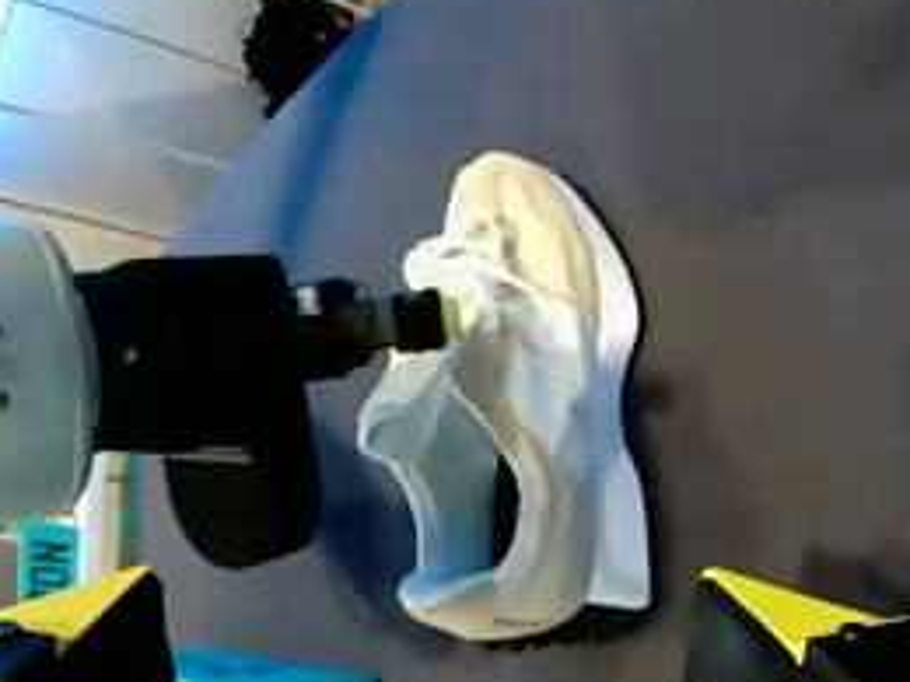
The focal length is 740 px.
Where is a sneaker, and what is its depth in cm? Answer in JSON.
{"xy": [530, 396], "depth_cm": 34.6}
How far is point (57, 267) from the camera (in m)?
0.19
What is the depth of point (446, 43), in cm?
61.6
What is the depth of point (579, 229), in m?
0.41
